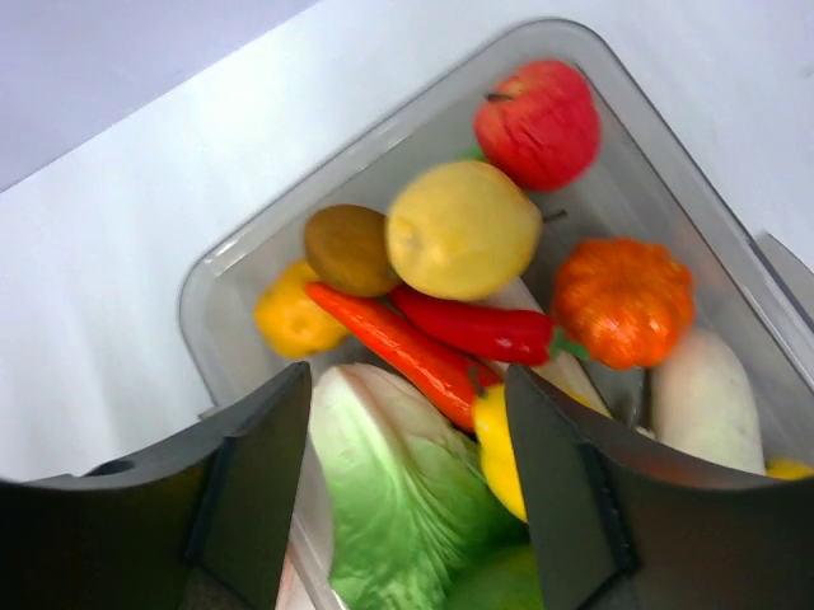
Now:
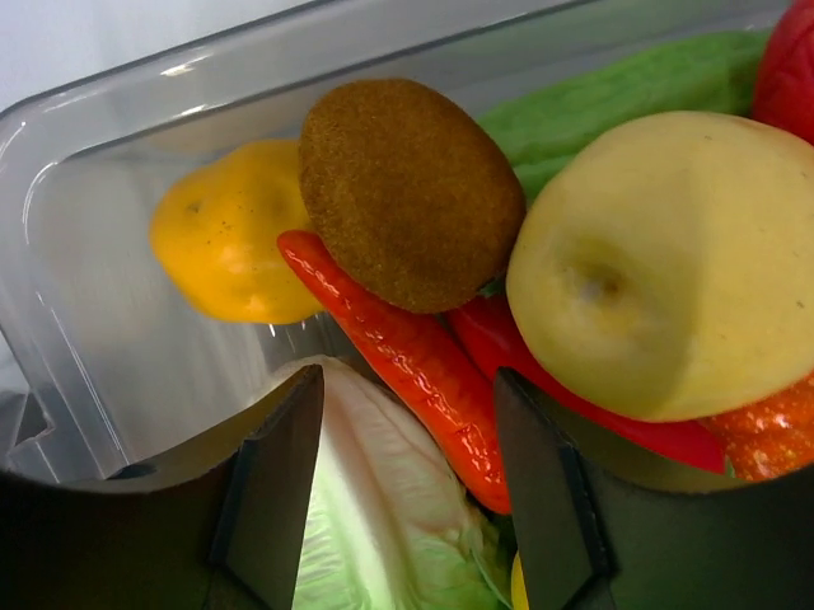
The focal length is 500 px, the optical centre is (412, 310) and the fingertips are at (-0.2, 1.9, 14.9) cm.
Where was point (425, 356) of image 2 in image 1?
[384, 324]
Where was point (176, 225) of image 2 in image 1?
[263, 305]
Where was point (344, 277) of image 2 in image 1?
[337, 295]
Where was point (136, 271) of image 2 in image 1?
[249, 342]
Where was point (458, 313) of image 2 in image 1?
[394, 296]
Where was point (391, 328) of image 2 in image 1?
[363, 312]
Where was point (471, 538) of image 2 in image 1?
[455, 445]
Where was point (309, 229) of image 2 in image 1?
[319, 280]
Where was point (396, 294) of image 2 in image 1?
[358, 289]
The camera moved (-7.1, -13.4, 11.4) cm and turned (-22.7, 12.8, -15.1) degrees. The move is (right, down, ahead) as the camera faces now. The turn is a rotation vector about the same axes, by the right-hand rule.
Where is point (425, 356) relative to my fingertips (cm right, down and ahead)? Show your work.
Same point in image 1: (384, 324)
Lens distortion: small
Without the rotation = (384, 324) rotated by (22.7, -12.8, 15.1) degrees = (287, 90)
Disparity in y = 90 - 356 = -266 px
Pixels from centre = 90 - 310 = -220 px
Depth = (focal length * move down - pixels from centre * move ahead) / disparity = (500 * (-13.4) - (-220) * 11.4) / (-266) = (-6700 - (-2508)) / (-266) = -4192 / (-266) = 15.8 cm
Right of the camera = (x - centre x) * depth / focal length = (425 - 412) * 15.8 / 500 = 0.4 cm
Down from the camera = (y - centre y) * depth / focal length = (356 - 310) * 15.8 / 500 = 1.5 cm
Offset = (right, down, depth) - fingertips = (0.4, 1.5, 15.8) - (-0.2, 1.9, 14.9) = (0.6, -0.4, 0.9) cm
Between the fingers? maybe
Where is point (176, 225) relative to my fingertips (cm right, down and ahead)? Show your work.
Same point in image 1: (263, 305)
Lens distortion: small
Without the rotation = (263, 305) rotated by (22.7, -12.8, 15.1) degrees = (143, 17)
Disparity in y = 17 - 225 = -208 px
Pixels from centre = 17 - 310 = -293 px
Depth = (focal length * move down - pixels from centre * move ahead) / disparity = (500 * (-13.4) - (-293) * 11.4) / (-208) = (-6700 - (-3340.2)) / (-208) = -3359.8 / (-208) = 16.2 cm
Right of the camera = (x - centre x) * depth / focal length = (176 - 412) * 16.2 / 500 = -7.6 cm
Down from the camera = (y - centre y) * depth / focal length = (225 - 310) * 16.2 / 500 = -2.8 cm
Offset = (right, down, depth) - fingertips = (-7.6, -2.8, 16.2) - (-0.2, 1.9, 14.9) = (-7.4, -4.7, 1.3) cm
Between the fingers? no
